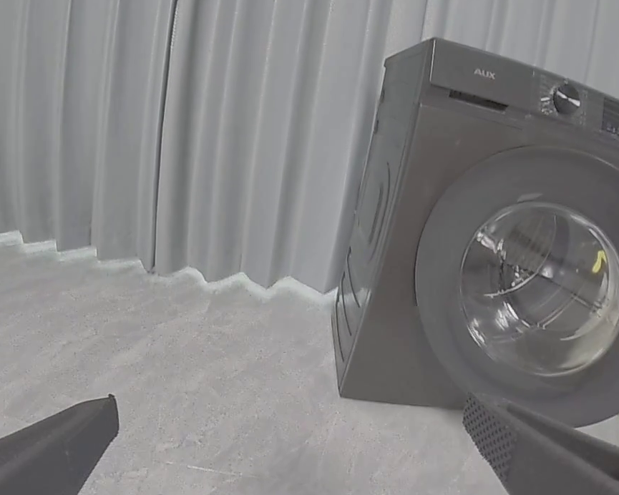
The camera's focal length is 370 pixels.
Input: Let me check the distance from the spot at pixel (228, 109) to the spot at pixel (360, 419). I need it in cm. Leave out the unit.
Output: 95.5
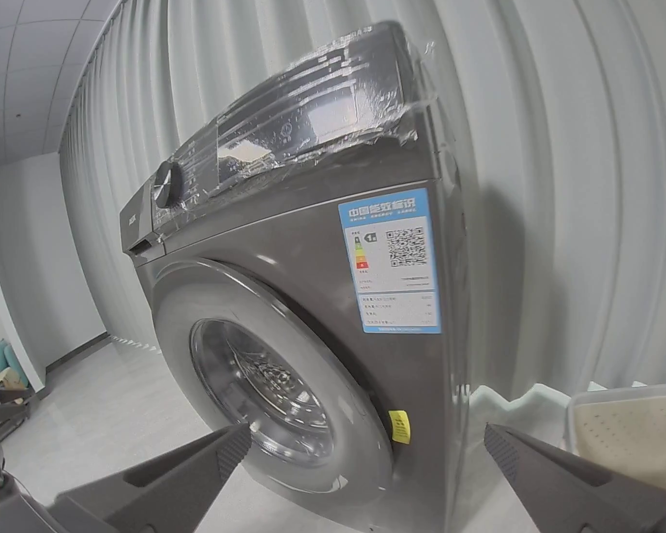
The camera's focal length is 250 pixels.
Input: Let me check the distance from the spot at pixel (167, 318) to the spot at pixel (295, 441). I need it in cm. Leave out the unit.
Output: 32.8
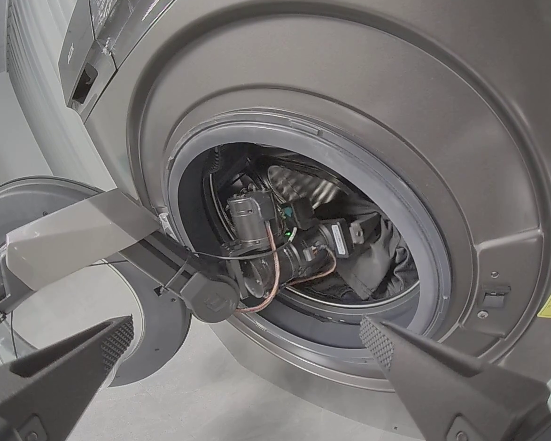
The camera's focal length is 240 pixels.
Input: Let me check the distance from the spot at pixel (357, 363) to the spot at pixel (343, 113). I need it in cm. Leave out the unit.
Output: 30.1
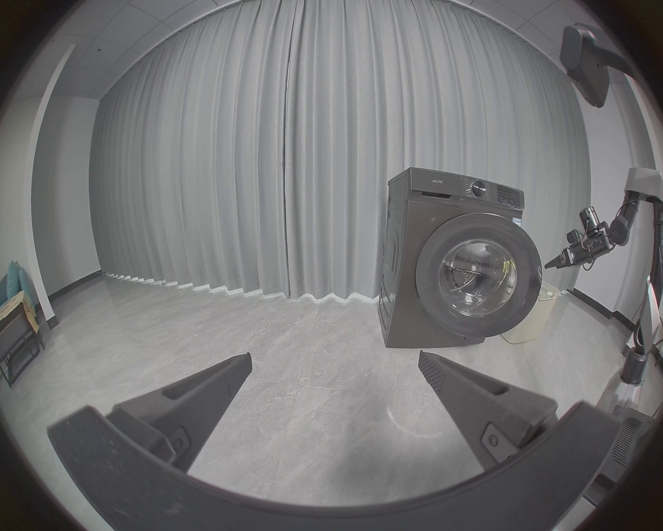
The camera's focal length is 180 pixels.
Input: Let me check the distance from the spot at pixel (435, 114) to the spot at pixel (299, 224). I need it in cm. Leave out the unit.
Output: 120.6
